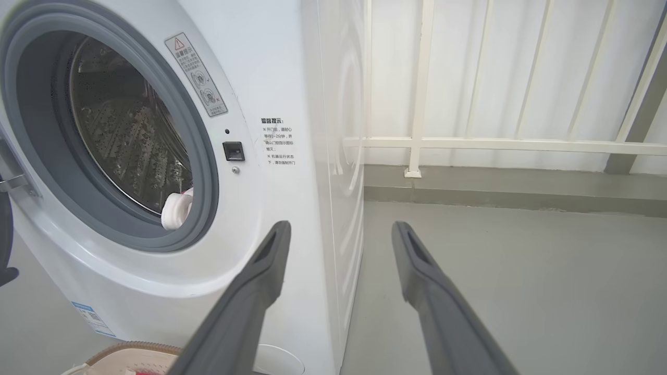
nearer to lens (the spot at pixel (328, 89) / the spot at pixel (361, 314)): the spot at pixel (328, 89)
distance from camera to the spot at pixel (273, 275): 8.3 cm
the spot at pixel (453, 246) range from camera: 84.2 cm
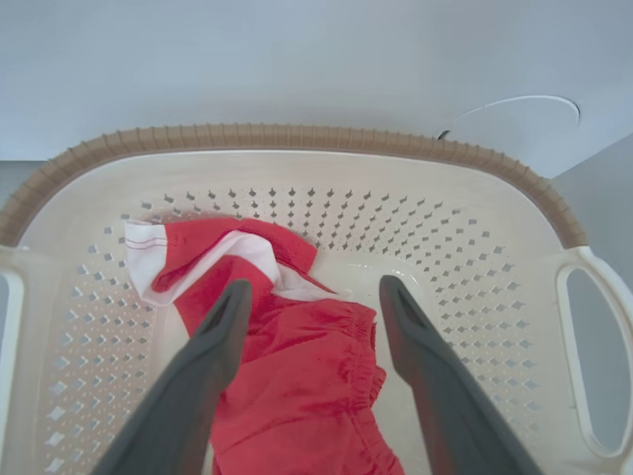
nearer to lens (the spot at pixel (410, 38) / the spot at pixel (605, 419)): the spot at pixel (410, 38)
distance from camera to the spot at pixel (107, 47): 18.4 cm
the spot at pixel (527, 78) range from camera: 21.5 cm
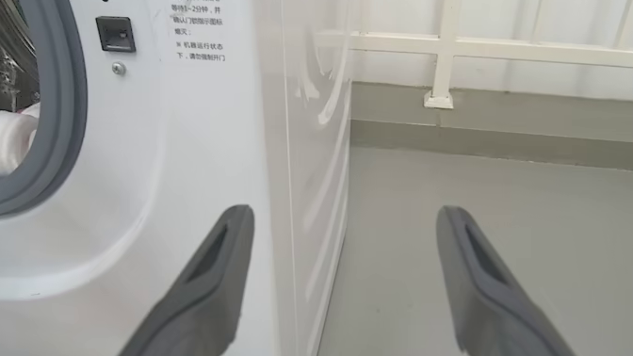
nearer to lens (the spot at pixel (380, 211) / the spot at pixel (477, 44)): the spot at pixel (380, 211)
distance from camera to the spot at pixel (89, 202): 36.8 cm
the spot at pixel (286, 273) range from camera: 38.4 cm
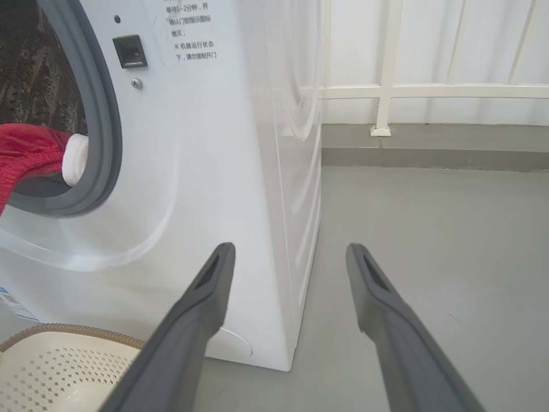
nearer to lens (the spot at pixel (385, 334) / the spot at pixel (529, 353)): the spot at pixel (385, 334)
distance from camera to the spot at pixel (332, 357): 46.1 cm
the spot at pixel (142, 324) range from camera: 43.3 cm
